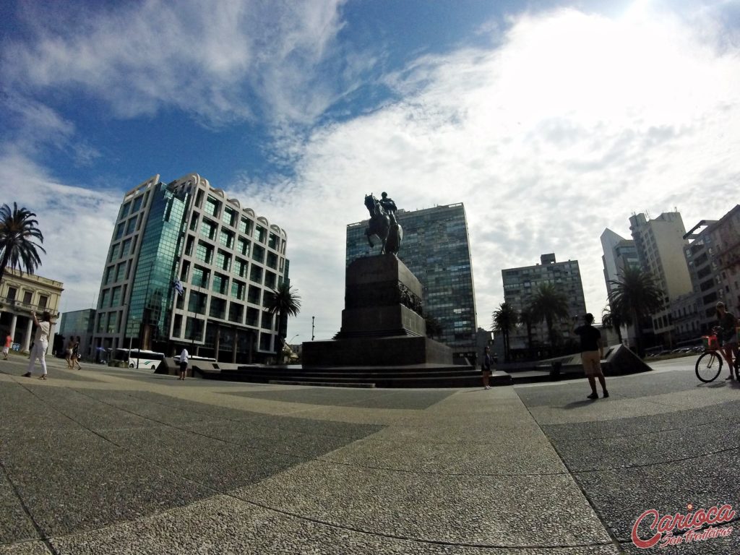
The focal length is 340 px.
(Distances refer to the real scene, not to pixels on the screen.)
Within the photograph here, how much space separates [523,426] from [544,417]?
2.48 feet

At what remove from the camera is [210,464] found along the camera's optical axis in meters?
2.67

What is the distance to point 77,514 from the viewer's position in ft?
5.62

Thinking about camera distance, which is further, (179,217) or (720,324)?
(179,217)

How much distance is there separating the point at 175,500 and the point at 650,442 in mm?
3566

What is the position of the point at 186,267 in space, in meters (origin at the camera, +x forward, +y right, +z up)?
(55.47, -29.68, 1.69)

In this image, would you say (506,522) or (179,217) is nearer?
(506,522)

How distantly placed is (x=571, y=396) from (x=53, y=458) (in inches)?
293

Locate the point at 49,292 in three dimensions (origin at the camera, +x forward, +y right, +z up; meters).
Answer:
(56.56, -52.74, -2.44)

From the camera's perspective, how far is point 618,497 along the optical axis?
1.89m

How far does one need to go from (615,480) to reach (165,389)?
369 inches

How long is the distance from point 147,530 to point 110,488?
29.5 inches

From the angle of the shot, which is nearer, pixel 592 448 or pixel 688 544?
pixel 688 544

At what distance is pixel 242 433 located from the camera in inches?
148

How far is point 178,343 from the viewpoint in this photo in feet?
170

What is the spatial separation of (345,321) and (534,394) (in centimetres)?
1111

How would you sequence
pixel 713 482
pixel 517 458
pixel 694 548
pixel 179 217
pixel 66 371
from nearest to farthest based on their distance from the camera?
pixel 694 548 < pixel 713 482 < pixel 517 458 < pixel 66 371 < pixel 179 217

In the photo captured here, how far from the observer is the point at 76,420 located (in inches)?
154

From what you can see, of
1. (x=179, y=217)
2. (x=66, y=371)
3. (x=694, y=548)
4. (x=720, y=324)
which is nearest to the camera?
(x=694, y=548)

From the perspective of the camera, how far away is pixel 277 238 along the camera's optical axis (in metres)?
78.8

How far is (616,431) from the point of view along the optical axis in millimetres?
3383

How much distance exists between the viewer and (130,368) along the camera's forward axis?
3164 cm

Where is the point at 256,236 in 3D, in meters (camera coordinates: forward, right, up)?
(71.69, -23.74, 8.52)
